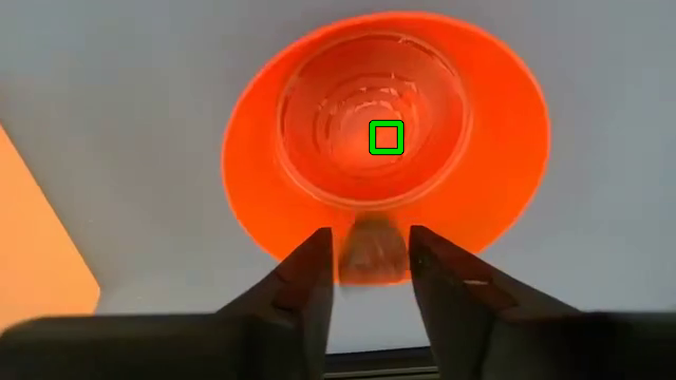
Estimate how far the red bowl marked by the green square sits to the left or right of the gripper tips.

Taken left-right from the claw, the red bowl marked by the green square is located 1.3 cm to the right.

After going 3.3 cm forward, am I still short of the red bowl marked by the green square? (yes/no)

yes

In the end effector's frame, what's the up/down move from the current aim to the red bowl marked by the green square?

In the gripper frame, the vertical correction needed to align with the red bowl marked by the green square is 2.1 cm up.

